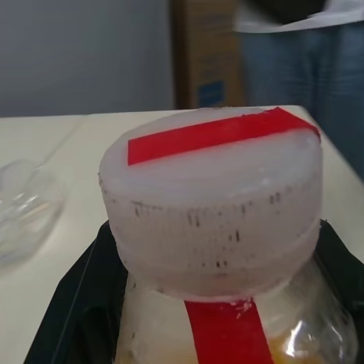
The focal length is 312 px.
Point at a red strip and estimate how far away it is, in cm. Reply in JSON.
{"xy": [214, 134], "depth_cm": 6.3}
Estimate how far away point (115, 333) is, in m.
0.065
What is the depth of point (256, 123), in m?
0.063
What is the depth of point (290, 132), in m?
0.060
